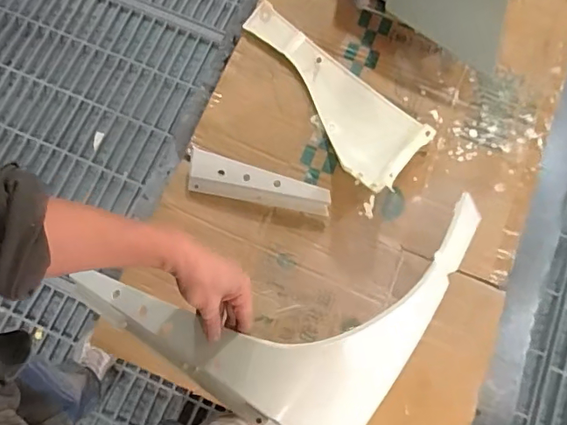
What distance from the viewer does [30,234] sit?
1.167ft

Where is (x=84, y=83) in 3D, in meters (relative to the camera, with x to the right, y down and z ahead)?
(-0.666, -0.431, 1.580)

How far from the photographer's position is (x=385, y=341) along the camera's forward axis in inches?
23.09

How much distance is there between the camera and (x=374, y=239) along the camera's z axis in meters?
0.881

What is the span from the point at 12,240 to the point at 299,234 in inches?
21.75

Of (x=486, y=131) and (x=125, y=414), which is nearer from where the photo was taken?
(x=486, y=131)

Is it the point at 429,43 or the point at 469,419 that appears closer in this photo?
the point at 469,419

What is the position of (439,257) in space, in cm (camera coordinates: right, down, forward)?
(19.1, 5.6, 65.0)

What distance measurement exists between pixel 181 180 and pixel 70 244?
426 millimetres

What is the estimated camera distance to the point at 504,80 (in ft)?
3.270

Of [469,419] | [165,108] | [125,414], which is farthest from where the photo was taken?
[165,108]

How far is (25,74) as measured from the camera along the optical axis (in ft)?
5.016

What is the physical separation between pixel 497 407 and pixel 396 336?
336 mm

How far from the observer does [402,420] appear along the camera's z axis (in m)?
0.794

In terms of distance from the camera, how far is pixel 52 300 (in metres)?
1.356

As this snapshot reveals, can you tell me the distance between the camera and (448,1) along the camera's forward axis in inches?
37.24

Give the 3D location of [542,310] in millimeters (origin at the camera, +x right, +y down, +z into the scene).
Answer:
(743, 284, 1555)

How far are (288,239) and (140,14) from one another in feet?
3.847

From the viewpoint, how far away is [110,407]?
1301 mm

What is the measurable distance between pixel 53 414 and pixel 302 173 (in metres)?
0.564

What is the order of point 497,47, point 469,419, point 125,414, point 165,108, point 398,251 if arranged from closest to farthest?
point 469,419, point 398,251, point 497,47, point 125,414, point 165,108

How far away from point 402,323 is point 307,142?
411mm

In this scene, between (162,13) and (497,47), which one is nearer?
(497,47)
